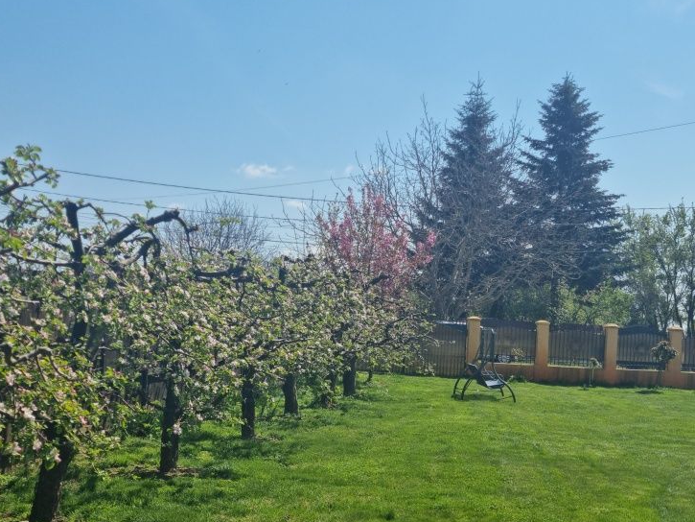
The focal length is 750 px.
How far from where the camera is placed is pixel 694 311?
33.0 m

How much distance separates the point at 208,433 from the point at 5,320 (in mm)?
5918

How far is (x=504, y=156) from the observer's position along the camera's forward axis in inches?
1194

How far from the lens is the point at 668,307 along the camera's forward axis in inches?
1314

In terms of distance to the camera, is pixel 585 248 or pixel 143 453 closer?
pixel 143 453

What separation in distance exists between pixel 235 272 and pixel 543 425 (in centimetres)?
586

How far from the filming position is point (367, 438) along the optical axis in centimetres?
971

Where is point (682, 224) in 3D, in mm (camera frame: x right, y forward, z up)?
(14665, 32927, 1537)

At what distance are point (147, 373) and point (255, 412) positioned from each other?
125 inches

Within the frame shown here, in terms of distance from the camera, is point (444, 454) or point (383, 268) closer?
point (444, 454)

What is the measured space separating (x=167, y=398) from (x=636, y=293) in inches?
1199

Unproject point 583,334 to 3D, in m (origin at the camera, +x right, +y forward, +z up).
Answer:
(6.95, 21.88, -2.20)

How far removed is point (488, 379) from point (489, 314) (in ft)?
53.4

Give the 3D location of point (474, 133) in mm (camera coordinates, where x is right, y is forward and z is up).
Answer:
(5428, 32572, 5323)

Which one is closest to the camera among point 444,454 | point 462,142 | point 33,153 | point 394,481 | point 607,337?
point 33,153

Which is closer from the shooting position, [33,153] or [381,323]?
[33,153]

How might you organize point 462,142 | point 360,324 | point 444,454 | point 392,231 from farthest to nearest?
point 462,142
point 392,231
point 360,324
point 444,454

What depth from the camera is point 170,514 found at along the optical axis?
5940 mm

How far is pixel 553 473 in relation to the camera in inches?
307

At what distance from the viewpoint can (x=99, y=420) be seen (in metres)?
5.14

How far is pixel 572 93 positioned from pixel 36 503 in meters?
33.3

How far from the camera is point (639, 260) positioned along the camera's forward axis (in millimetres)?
33495

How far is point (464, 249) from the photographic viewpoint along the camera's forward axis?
26556mm
